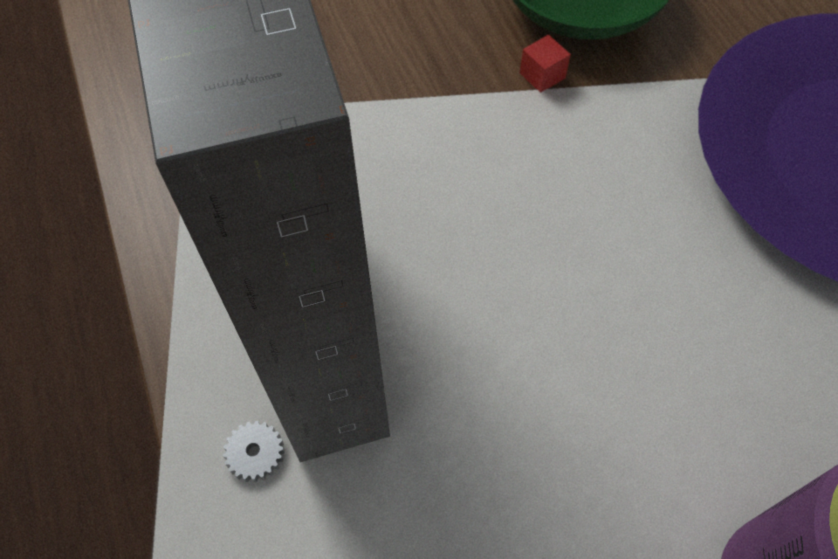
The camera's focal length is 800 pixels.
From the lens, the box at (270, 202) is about 25.3 centimeters away.
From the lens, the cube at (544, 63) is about 59.6 centimeters away.
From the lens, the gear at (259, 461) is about 46.9 centimeters away.
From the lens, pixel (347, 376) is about 38.8 centimeters away.
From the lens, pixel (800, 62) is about 61.5 centimeters away.
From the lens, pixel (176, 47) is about 24.3 centimeters away.
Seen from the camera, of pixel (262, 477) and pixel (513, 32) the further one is pixel (513, 32).
